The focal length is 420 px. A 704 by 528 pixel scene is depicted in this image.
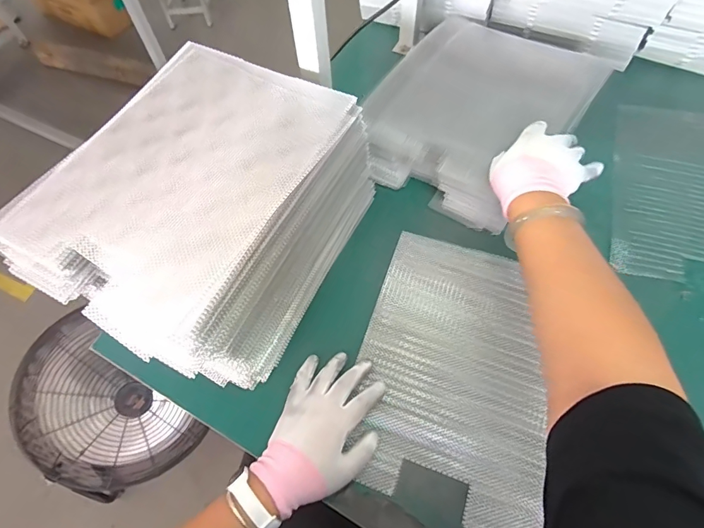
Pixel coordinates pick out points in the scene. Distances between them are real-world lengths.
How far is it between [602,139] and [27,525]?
2433 millimetres

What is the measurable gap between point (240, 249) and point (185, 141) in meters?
0.18

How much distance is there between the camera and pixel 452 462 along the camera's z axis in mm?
478

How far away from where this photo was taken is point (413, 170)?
25.53 inches

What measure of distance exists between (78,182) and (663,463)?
0.54 m

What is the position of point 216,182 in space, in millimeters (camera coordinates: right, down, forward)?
(-147, -88, 446)

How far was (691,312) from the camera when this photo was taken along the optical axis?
55.1 cm

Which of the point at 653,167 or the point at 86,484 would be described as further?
the point at 86,484

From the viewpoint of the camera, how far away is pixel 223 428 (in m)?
0.54

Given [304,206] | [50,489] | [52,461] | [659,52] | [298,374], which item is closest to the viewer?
[304,206]

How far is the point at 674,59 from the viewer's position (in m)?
0.73

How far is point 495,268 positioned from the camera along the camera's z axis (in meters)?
0.57

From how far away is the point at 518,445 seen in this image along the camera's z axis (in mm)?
463

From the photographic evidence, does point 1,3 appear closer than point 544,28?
No

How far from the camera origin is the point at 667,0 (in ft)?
2.11

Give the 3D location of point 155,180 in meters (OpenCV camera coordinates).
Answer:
(-0.213, -0.090, 0.445)

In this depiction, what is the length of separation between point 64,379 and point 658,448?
1046 millimetres

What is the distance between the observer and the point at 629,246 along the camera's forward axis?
59.1 centimetres

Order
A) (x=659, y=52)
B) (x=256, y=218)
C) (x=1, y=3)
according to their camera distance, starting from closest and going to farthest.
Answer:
(x=256, y=218) < (x=659, y=52) < (x=1, y=3)

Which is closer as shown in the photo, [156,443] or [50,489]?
[156,443]

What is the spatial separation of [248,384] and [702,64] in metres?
0.90

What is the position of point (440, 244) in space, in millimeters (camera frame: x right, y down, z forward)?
(127, -29, 607)

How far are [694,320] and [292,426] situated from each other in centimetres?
52.3
